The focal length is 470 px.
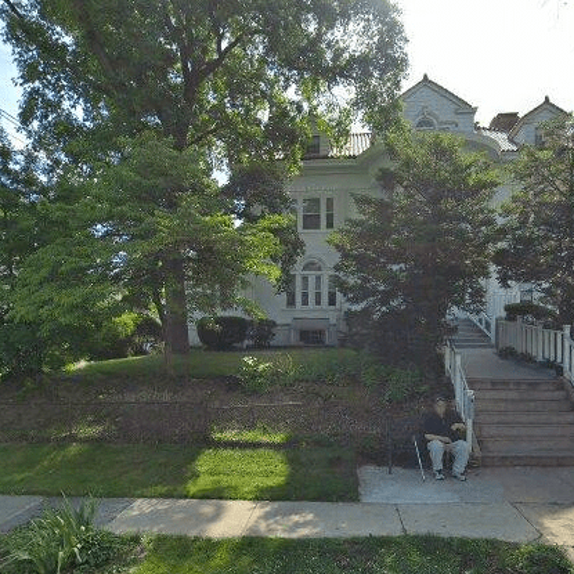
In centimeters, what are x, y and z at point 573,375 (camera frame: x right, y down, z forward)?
(559, 173, 882)

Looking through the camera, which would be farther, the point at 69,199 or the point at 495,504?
the point at 69,199

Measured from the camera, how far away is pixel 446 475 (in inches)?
260

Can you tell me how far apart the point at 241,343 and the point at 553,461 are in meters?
12.1

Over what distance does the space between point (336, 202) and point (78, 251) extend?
13.3 metres

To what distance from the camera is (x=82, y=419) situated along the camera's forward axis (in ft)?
29.3

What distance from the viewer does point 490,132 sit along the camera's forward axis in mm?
23401

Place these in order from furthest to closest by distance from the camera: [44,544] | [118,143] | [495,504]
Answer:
1. [118,143]
2. [495,504]
3. [44,544]

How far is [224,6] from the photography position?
13.6m

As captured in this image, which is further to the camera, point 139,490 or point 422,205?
point 422,205

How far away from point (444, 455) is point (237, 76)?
1412 cm

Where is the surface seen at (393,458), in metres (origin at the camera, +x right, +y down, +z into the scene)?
(1.69, 2.72, 7.11)

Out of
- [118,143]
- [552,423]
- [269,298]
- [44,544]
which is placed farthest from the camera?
[269,298]

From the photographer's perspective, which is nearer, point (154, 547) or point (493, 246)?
point (154, 547)

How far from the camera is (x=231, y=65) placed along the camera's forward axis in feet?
54.1

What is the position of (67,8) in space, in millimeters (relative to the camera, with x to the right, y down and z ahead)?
(-5947, -7458, 14043)

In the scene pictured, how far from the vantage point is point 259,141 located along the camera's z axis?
657 inches

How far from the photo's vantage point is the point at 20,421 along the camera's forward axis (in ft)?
30.6

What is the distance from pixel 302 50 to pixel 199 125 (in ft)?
12.5

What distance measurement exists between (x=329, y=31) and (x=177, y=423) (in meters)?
11.6

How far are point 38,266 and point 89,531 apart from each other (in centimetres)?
617

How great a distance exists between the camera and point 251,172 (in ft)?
52.5

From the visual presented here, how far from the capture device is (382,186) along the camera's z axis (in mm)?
10372
